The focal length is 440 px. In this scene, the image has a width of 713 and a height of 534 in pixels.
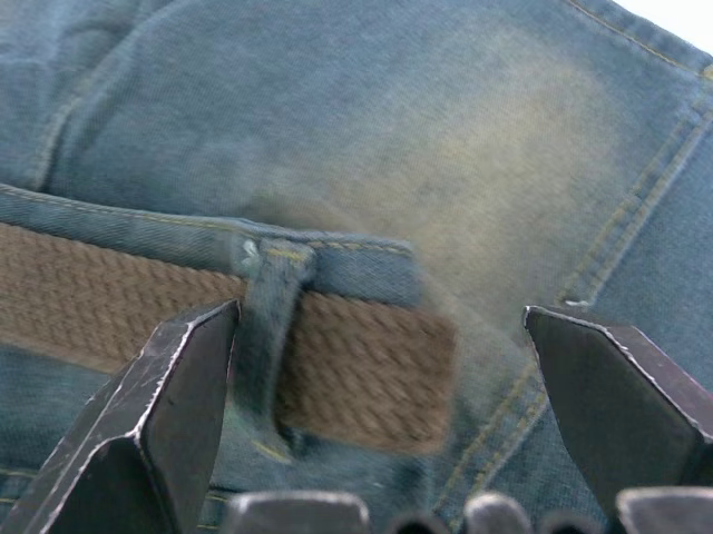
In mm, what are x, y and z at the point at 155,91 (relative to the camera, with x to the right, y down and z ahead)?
(-76, -68, 165)

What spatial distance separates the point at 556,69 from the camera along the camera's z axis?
0.575 ft

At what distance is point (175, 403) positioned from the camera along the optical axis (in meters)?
0.067

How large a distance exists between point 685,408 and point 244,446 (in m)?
0.094

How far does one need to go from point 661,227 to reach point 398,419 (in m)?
0.123

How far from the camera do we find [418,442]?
100 mm

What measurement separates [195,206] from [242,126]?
0.038m

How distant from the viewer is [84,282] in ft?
0.380

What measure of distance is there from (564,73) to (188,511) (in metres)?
0.193

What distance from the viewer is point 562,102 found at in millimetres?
170

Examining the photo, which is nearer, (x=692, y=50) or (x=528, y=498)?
(x=528, y=498)

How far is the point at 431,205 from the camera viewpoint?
15.5 cm

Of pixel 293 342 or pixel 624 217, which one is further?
pixel 624 217

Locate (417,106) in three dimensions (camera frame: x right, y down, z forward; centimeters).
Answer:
(2.4, -6.3, 16.9)

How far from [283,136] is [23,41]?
11.7 centimetres

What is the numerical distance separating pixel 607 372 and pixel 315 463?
71 mm

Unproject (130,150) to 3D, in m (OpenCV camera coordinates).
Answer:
(-0.079, -0.042, 0.153)

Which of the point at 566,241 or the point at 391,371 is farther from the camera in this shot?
the point at 566,241

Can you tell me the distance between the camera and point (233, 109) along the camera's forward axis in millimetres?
165

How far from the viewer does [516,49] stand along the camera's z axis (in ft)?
0.584

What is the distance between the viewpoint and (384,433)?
3.91 inches
